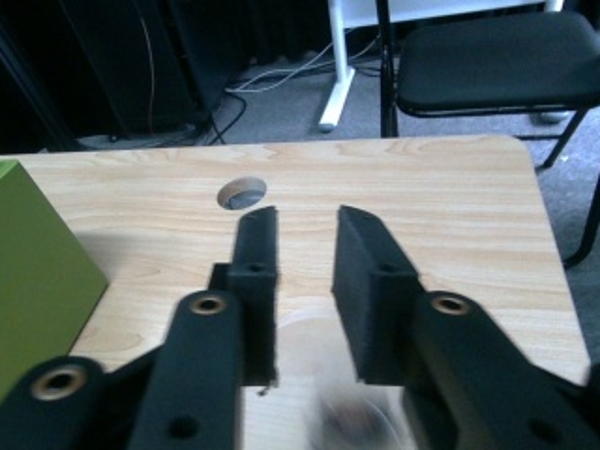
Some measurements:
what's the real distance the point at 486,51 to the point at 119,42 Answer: Close to 112.8 centimetres.
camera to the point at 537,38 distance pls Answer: The depth is 87.6 centimetres.
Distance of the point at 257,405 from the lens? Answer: 23.9 centimetres.
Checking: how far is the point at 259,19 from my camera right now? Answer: Roughly 196.0 centimetres.
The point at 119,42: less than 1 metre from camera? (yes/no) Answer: no
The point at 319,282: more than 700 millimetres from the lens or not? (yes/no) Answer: no
